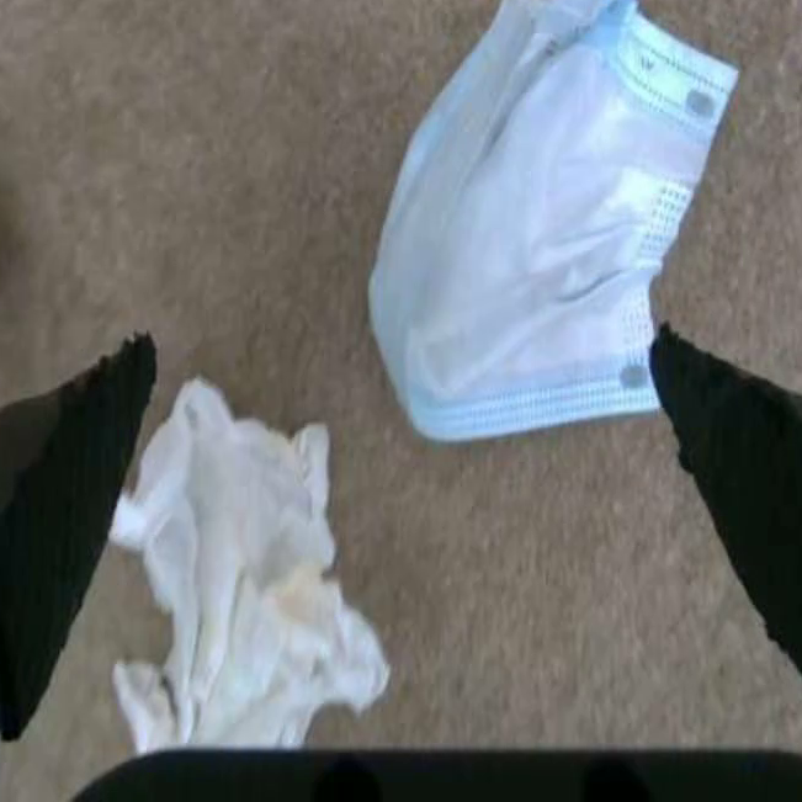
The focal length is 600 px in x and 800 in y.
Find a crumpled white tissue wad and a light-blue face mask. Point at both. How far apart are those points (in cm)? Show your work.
Crumpled white tissue wad: at (250, 569), depth ~ 17.0 cm
Light-blue face mask: at (538, 272), depth ~ 16.6 cm
Difference in the image plane ~ 10.2 cm
Depth difference = 17.0 - 16.6 = 0.4 cm
Total distance = sqrt(difference in the image plane**2 + depth difference**2) = sqrt(10.2**2 + 0.4**2) = 10.2 cm
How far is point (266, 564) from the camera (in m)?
0.17
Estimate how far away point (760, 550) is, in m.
0.10
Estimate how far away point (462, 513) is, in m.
0.19
